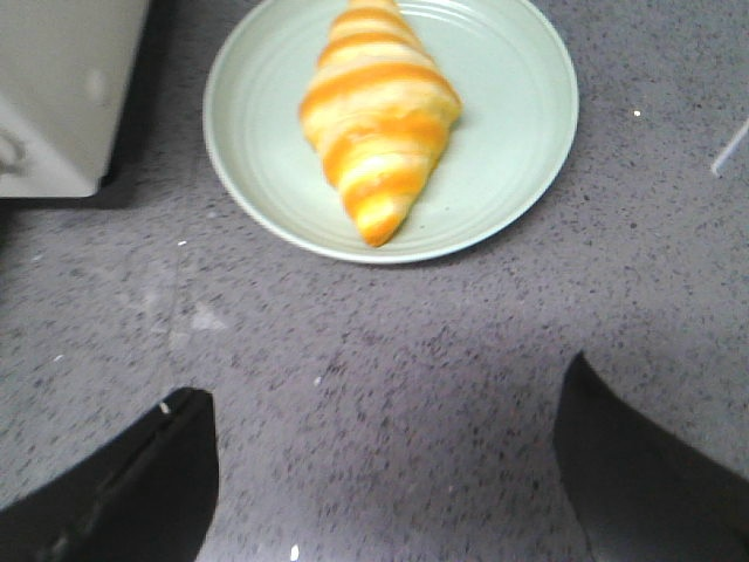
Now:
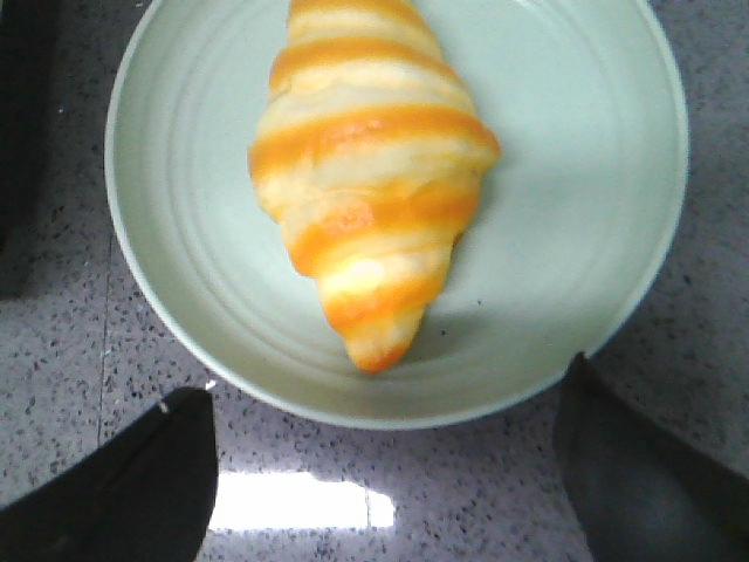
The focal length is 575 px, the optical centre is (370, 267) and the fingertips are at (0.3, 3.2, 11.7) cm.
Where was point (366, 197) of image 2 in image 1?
[376, 116]
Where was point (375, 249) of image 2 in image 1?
[380, 150]
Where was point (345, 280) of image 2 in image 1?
[360, 171]
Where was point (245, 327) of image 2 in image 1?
[287, 219]
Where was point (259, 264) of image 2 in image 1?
[299, 183]
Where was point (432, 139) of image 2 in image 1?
[417, 82]
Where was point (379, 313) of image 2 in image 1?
[381, 190]
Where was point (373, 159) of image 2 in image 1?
[382, 92]
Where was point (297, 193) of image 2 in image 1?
[332, 118]
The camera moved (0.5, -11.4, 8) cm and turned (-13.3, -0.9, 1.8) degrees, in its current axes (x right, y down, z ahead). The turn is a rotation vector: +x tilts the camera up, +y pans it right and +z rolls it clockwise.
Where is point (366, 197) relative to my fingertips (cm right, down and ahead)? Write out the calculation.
In image 1: (376, 116)
Lens distortion: small
Corrected for the turn = (376, 116) rotated by (13.3, 0.9, -1.8) degrees = (379, -39)
Disparity in y = -39 − 197 = -236 px
Pixels from centre = -39 − 267 = -306 px
Depth = (focal length × move down − pixels from centre × move ahead) ÷ disparity = (575 × (-11.4) − (-306) × 8) ÷ (-236) = (-6555 − (-2448)) ÷ (-236) = -4107 ÷ (-236) = 17.4 cm
Right of the camera = (x − centre x) × depth ÷ focal length = (366 − 370) × 17.4 ÷ 575 = -0.1 cm
Down from the camera = (y − centre y) × depth ÷ focal length = (197 − 267) × 17.4 ÷ 575 = -2.1 cm
From the fingertips = (right, down, depth) − fingertips = (-0.1, -2.1, 17.4) − (0.3, 3.2, 11.7) = (-0.4, -5.3, 5.7) cm
Between the fingers? no
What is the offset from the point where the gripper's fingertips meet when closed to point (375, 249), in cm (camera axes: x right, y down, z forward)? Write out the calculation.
In image 1: (380, 150)
Lens distortion: small
Corrected for the turn = (380, 150) rotated by (13.3, 0.9, -1.8) degrees = (384, 1)
Disparity in y = 1 − 249 = -248 px
Pixels from centre = 1 − 267 = -266 px
Depth = (focal length × move down − pixels from centre × move ahead) ÷ disparity = (575 × (-11.4) − (-266) × 8) ÷ (-248) = (-6555 − (-2128)) ÷ (-248) = -4427 ÷ (-248) = 17.9 cm
Right of the camera = (x − centre x) × depth ÷ focal length = (375 − 370) × 17.9 ÷ 575 = 0.2 cm
Down from the camera = (y − centre y) × depth ÷ focal length = (249 − 267) × 17.9 ÷ 575 = -0.6 cm
From the fingertips = (right, down, depth) − fingertips = (0.2, -0.6, 17.9) − (0.3, 3.2, 11.7) = (-0.1, -3.8, 6.2) cm
Between the fingers? no
